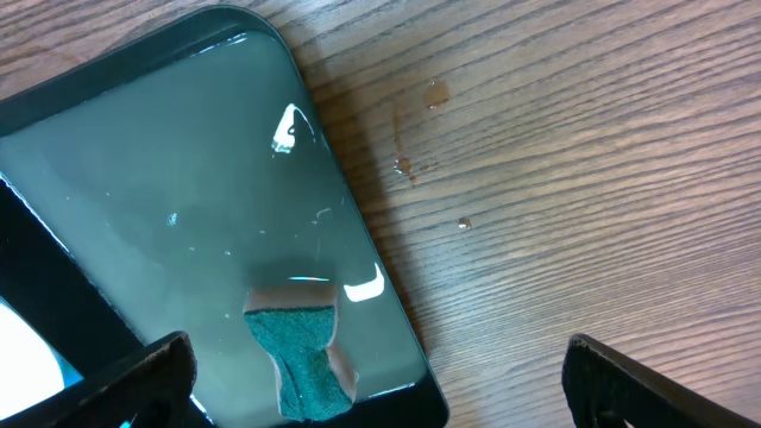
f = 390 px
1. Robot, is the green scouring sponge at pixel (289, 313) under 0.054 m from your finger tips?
no
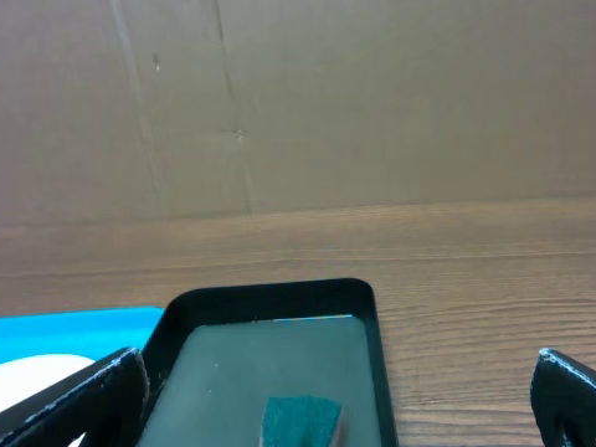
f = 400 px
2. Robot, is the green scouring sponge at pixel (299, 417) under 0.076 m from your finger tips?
no
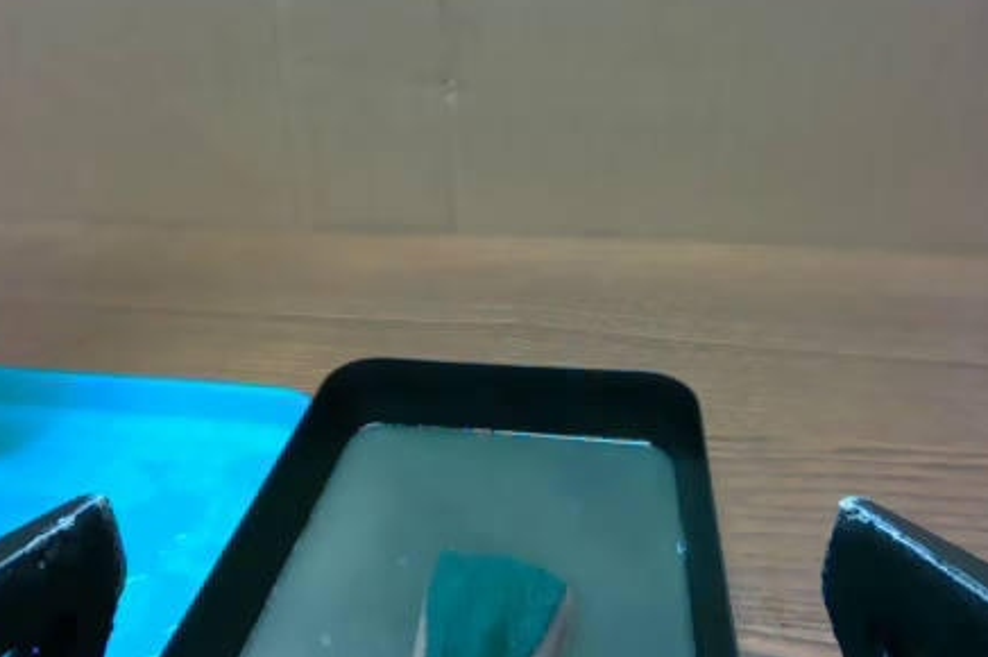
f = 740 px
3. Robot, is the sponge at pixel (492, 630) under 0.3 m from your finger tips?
yes
